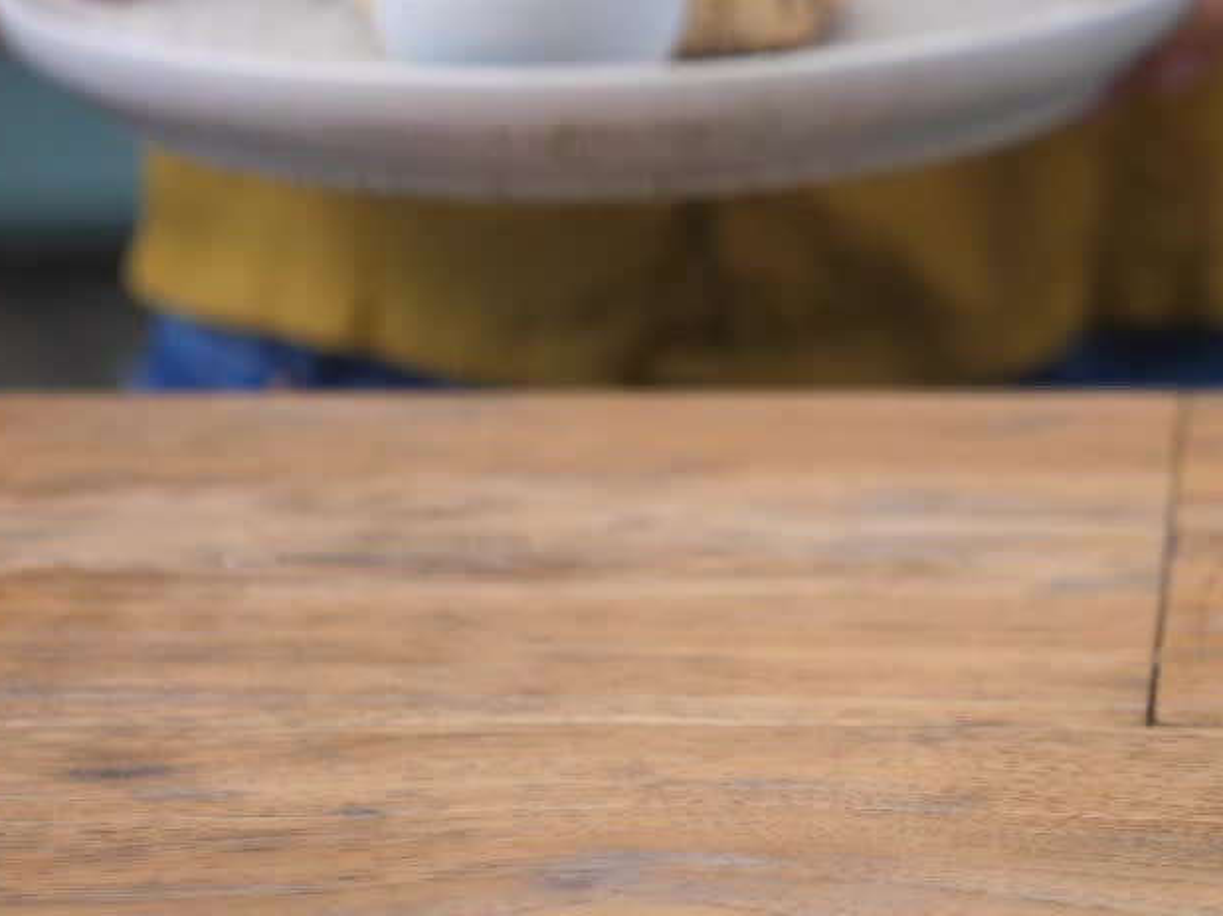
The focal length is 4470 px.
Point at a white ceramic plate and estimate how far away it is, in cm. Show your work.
Position in the image: (606, 129)
Edges: (38, 68), (1184, 6)
Apparent size = √((1184 − 38)² + (68 − 6)²) = 1148 px
Actual size ≈ 22.1 cm
Distance from the camera = focal length × actual size ÷ apparent size = 4470 × 22.1 ÷ 1148 = 86.1 cm
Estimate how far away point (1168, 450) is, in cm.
76.0
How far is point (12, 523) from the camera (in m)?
0.73
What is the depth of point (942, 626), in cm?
68.5
